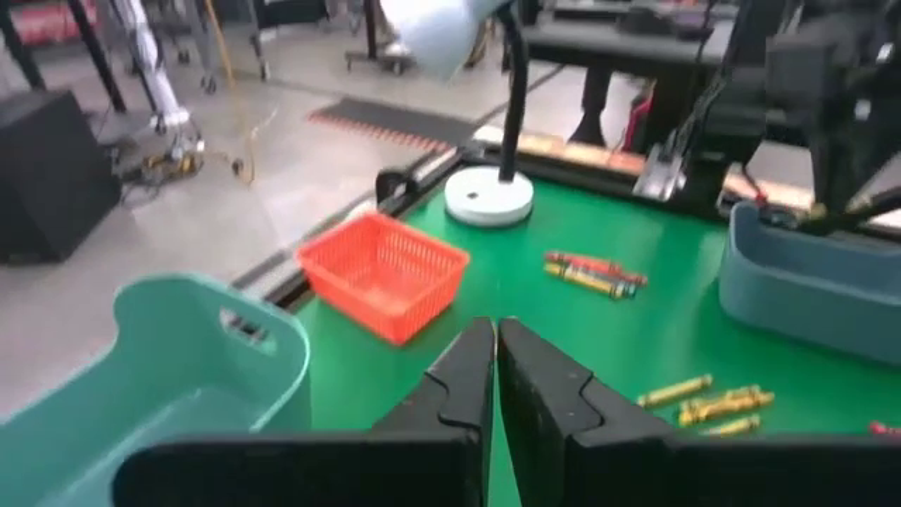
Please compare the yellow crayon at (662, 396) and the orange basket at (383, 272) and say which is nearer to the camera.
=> the yellow crayon
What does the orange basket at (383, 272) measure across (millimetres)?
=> 162 millimetres
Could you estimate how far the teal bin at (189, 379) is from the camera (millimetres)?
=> 385 millimetres
